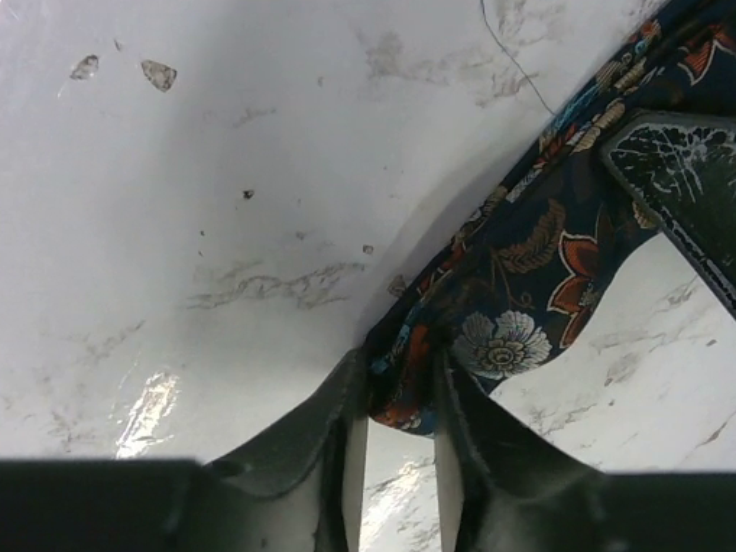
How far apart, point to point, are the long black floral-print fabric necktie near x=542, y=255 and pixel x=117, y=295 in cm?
Roughly 9.6 cm.
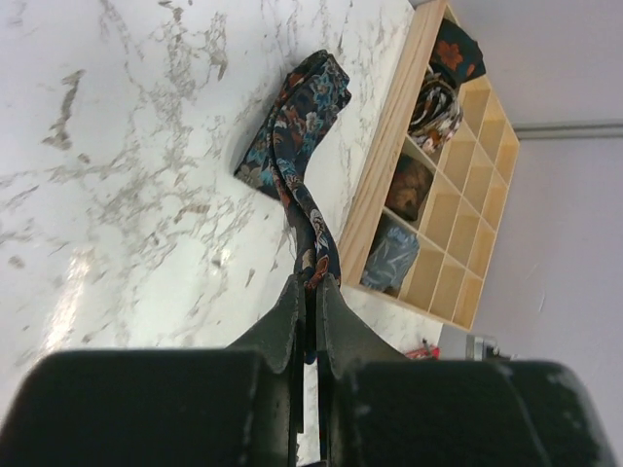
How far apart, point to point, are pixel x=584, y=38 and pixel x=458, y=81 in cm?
Roughly 19.4 cm.
